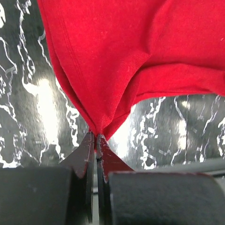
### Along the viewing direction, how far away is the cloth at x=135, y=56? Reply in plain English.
The camera is separated from the cloth at x=135, y=56 by 26.6 centimeters.

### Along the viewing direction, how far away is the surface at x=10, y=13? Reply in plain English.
The camera is separated from the surface at x=10, y=13 by 26.5 centimeters.

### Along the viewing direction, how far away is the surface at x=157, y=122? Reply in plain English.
The camera is separated from the surface at x=157, y=122 by 34.2 centimeters.

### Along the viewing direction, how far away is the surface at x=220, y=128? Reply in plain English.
The camera is separated from the surface at x=220, y=128 by 36.4 centimeters.

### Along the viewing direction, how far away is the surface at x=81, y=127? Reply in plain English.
The camera is separated from the surface at x=81, y=127 by 32.3 centimeters.

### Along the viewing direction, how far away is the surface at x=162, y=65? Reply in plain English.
The camera is separated from the surface at x=162, y=65 by 28.0 centimeters.

